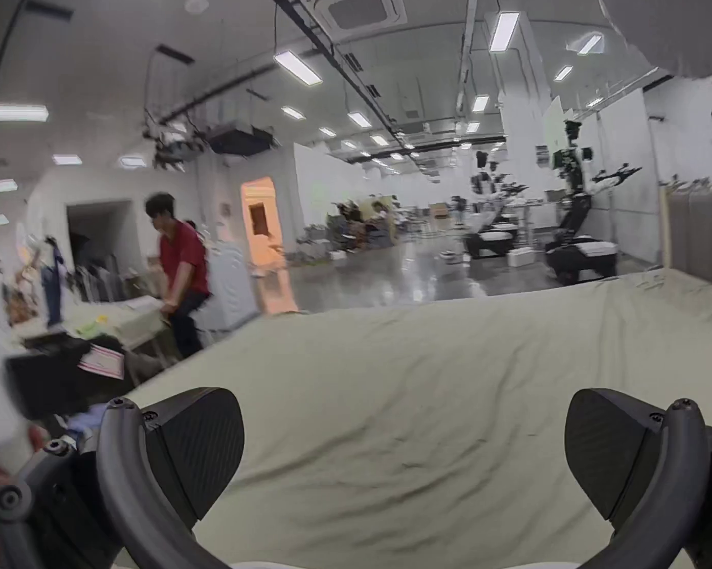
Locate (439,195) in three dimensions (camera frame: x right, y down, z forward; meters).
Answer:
(2.294, -2.481, 7.642)

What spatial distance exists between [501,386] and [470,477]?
0.242m

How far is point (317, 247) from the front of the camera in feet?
22.744

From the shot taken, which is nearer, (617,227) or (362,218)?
(617,227)

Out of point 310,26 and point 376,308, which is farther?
point 310,26

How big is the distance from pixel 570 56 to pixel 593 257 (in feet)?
24.992

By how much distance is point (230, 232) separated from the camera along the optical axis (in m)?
8.015

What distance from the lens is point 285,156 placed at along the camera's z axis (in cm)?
716.5

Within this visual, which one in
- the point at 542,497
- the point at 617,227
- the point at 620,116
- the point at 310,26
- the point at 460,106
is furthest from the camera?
the point at 460,106

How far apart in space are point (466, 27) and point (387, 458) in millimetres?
6321

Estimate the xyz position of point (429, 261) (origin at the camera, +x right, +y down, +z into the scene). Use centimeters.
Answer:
(121.5, -37.8, 468.2)

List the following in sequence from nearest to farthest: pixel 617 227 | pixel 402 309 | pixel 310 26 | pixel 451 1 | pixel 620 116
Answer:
pixel 402 309, pixel 620 116, pixel 617 227, pixel 310 26, pixel 451 1

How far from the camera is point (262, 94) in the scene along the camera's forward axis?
7.366 metres

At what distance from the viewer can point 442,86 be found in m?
7.160

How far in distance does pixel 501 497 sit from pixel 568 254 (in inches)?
98.50

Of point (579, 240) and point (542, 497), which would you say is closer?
point (542, 497)

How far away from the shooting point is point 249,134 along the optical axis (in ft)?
20.783

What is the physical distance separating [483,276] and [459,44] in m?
6.571

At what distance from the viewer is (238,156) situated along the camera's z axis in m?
7.413

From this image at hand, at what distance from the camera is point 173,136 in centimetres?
581.5

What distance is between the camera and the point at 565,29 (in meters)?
3.948

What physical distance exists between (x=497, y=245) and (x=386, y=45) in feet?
19.512

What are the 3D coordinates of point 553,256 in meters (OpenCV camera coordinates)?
(1.775, -0.230, 2.216)
